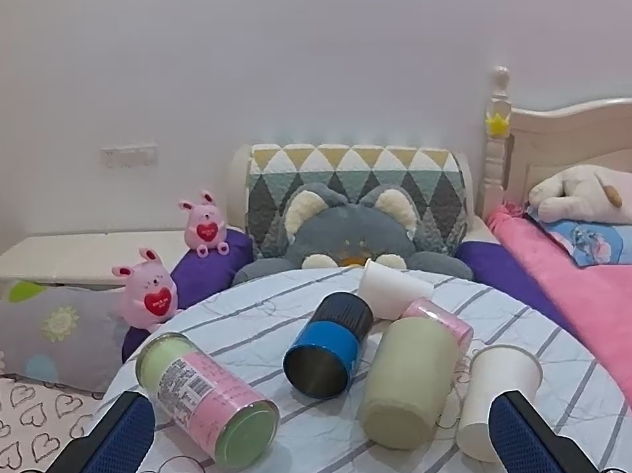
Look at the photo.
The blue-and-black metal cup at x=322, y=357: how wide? 2.3 in
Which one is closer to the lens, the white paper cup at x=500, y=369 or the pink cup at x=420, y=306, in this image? It looks like the white paper cup is nearer.
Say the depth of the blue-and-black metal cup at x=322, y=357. 14.2 in or so.
